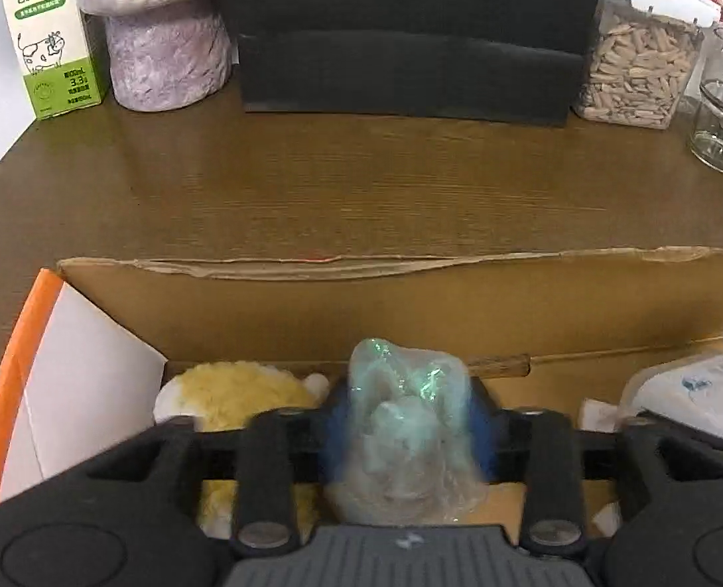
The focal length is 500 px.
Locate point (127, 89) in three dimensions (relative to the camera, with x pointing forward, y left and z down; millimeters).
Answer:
(350, 196, -162)

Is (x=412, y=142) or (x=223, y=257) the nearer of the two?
(x=223, y=257)

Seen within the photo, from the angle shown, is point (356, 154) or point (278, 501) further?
point (356, 154)

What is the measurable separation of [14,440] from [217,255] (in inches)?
6.33

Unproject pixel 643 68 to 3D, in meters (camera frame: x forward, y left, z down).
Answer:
(0.314, -0.219, -0.176)

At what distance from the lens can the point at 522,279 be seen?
6.71 inches

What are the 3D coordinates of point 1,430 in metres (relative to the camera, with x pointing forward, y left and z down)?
(0.119, 0.112, 0.043)

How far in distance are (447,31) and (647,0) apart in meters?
0.151

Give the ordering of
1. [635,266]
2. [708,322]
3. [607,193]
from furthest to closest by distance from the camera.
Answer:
[607,193] > [708,322] > [635,266]

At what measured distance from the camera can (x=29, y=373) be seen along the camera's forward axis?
13.7cm

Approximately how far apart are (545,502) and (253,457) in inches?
1.98

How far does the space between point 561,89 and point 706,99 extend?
13.3cm

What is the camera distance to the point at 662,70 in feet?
1.024

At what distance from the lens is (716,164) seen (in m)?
0.327

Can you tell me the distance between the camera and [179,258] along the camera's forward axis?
264mm

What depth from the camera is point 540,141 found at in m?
0.339

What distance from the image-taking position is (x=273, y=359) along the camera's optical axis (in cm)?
21.0

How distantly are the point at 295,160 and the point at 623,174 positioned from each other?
23.4 centimetres

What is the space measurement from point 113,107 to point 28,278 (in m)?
0.200

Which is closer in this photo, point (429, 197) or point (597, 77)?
point (429, 197)

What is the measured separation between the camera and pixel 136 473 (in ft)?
0.274

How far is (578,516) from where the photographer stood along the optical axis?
0.062 m

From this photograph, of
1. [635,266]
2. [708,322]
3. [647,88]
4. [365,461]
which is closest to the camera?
[365,461]
